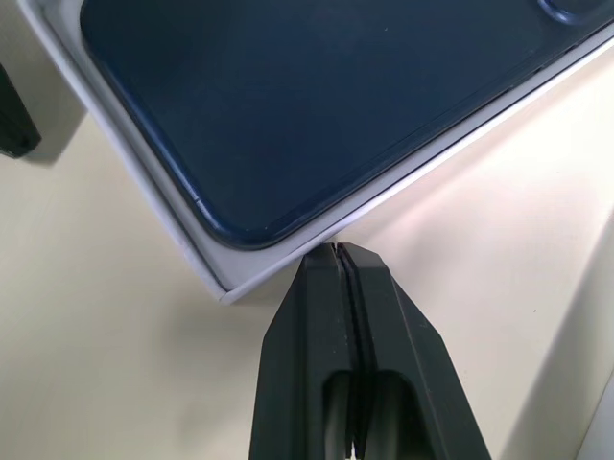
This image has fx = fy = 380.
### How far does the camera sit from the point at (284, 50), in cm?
Approx. 10cm

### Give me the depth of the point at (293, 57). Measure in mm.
Approx. 97mm

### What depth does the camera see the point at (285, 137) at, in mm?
Approx. 93mm

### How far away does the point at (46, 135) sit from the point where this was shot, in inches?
Approx. 4in

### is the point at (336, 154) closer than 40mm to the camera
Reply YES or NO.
NO

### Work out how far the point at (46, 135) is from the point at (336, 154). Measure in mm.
Approx. 78mm

